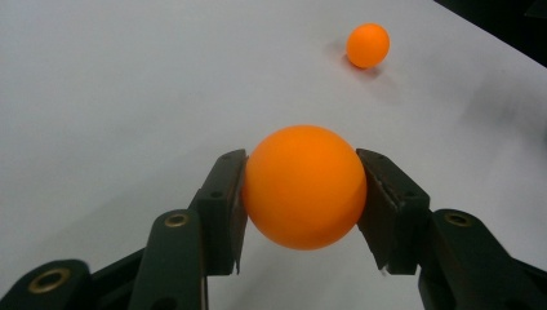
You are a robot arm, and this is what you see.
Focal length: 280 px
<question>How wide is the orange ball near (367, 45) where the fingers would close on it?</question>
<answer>3.8 cm.</answer>
